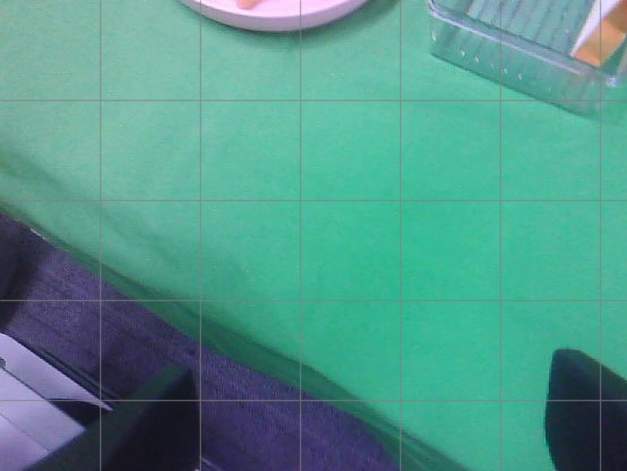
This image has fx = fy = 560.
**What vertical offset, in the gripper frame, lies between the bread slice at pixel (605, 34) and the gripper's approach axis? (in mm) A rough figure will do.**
Up by 71 mm

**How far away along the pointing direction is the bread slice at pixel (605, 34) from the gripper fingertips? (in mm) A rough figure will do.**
287 mm

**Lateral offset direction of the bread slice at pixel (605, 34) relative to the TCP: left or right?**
Right

